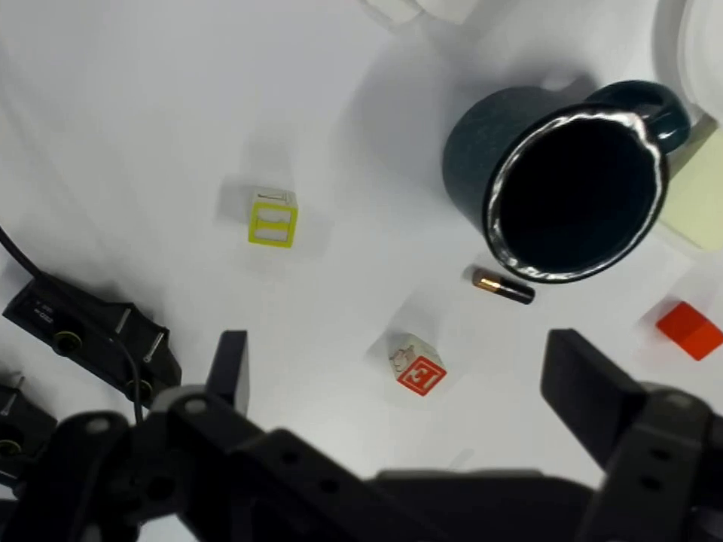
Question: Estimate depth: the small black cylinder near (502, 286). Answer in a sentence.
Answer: It's about 41.6 centimeters away.

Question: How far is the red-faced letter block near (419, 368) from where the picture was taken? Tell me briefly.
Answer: About 42.3 centimeters from the camera.

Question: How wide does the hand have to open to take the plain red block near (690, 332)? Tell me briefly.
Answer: Somewhere near 3.0 centimeters.

